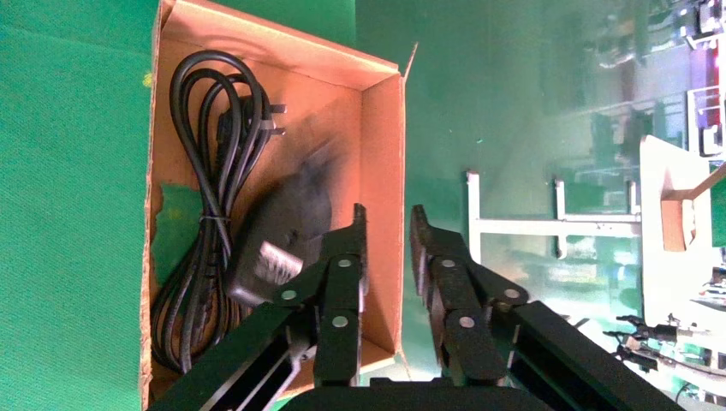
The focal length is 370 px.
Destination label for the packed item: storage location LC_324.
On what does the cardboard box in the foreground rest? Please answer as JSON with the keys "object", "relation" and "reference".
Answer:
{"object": "cardboard box", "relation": "on", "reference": "green surface"}
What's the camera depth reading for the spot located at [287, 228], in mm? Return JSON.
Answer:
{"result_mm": 272}
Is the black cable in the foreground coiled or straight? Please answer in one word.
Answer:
Coiled
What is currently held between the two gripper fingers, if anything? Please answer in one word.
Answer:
Nothing
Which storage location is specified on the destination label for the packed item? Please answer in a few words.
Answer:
Storage location LC_324
